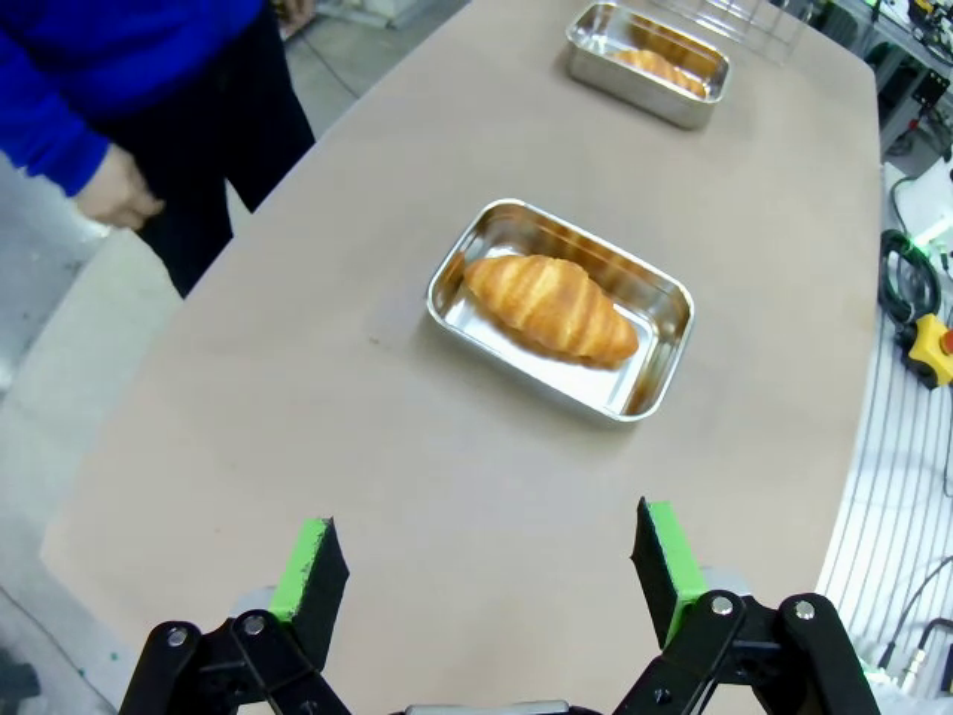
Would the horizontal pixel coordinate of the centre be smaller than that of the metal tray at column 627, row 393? Yes.
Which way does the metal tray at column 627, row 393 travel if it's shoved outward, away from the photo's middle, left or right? Right.
